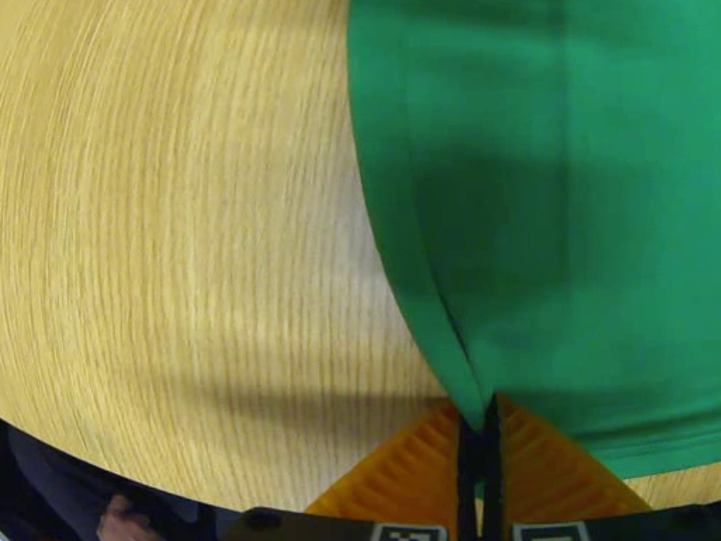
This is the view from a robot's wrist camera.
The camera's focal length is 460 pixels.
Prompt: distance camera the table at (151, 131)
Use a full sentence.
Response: In camera coordinates, the table at (151, 131) has a depth of 14.4 centimeters.

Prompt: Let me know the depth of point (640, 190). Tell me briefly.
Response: Point (640, 190) lies at roughly 12.6 centimeters from the camera.

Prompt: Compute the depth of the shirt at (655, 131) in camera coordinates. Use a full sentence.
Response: The camera sees the shirt at (655, 131) at a depth of 12.1 centimeters.

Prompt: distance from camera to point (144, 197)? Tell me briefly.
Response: Measured from the camera, point (144, 197) is 14.8 centimeters away.

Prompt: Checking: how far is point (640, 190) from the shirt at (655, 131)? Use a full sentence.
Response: The estimated distance from the shirt at (655, 131) to point (640, 190) is 2.5 centimeters.

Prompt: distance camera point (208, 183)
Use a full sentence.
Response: From the look of it, point (208, 183) is 14.4 centimeters from the camera.

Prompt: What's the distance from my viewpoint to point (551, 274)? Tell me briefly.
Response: Point (551, 274) is at a depth of 13.7 centimeters.

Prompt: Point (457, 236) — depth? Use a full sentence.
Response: From the viewpoint of this photo, point (457, 236) is 13.9 centimeters away.

